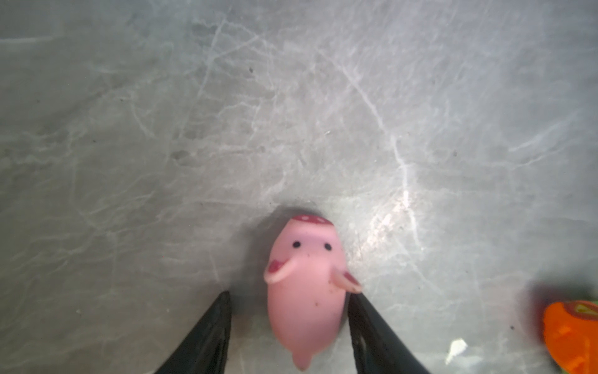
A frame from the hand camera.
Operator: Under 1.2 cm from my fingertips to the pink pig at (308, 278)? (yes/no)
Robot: No
